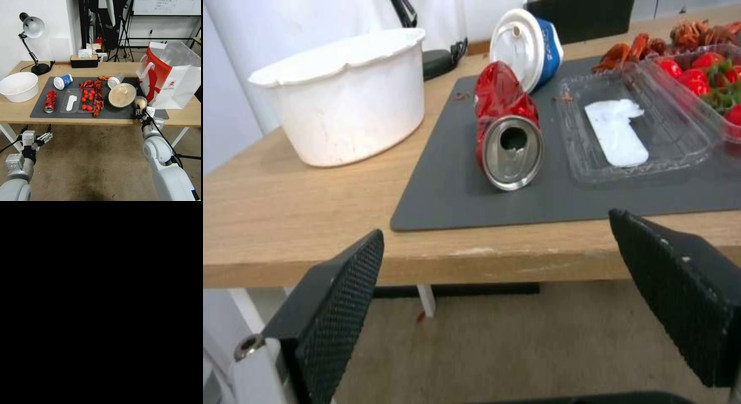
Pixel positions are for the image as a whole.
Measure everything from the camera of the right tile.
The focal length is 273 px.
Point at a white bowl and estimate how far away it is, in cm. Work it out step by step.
Location: (349, 95)
Edges: (281, 121), (423, 78)
Apparent size = sqrt((423 - 281)^2 + (121 - 78)^2) = 148 px
Physical size: about 18.6 cm
Distance = focal length * physical size / apparent size = 273 * 18.6 / 148 = 34.3 cm
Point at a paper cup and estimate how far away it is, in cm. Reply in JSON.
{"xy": [528, 47], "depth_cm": 36.7}
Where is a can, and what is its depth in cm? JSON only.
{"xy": [505, 132], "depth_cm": 23.5}
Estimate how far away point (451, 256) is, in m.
0.218
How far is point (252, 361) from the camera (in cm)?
6.5
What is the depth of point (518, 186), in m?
0.253
